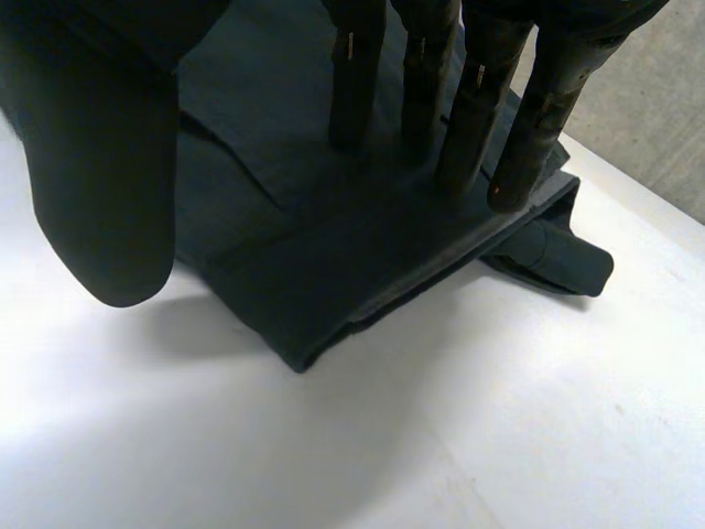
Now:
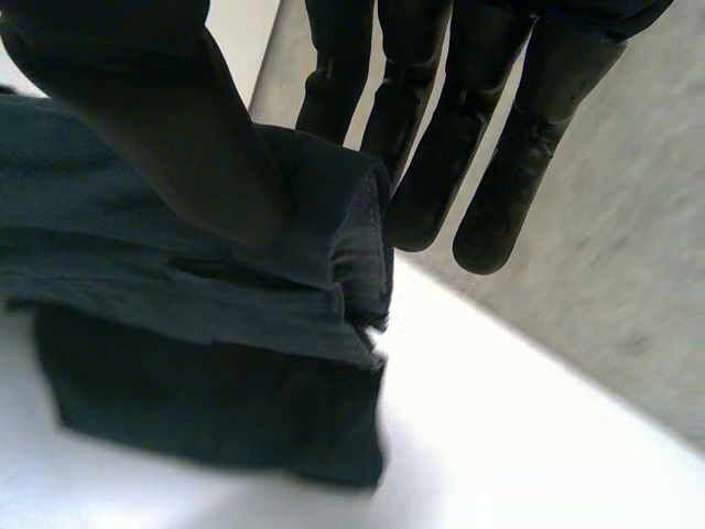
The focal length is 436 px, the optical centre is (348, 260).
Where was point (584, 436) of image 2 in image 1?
out of view
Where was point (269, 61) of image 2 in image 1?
out of view
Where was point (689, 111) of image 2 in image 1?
out of view
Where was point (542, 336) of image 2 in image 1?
out of view
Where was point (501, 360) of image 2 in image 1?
[702, 248]
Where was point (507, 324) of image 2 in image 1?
[700, 221]
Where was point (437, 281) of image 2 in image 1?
[613, 165]
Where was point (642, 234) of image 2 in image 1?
out of view
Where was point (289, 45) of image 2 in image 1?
out of view
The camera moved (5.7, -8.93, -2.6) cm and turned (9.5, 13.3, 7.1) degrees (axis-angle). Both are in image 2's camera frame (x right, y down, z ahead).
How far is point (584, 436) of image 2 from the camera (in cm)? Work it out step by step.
In image 1: out of view, so can't triangulate
Depth by eye ≈ 42.6 cm
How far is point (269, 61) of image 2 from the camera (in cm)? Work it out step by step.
In image 1: out of view, so can't triangulate
Depth by eye ≈ 85.7 cm
